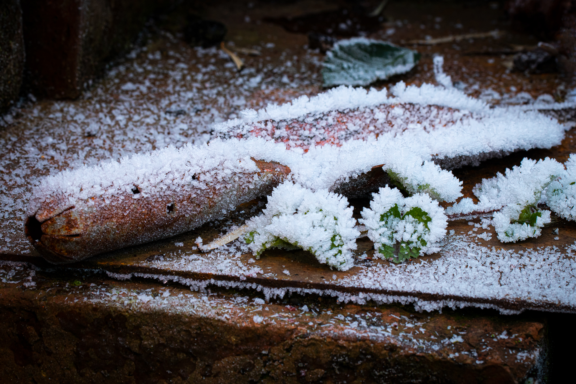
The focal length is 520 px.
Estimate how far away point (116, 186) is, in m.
0.206
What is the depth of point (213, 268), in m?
0.212
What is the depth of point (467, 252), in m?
0.218
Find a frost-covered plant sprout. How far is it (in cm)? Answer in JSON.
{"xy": [306, 225], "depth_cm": 20.5}
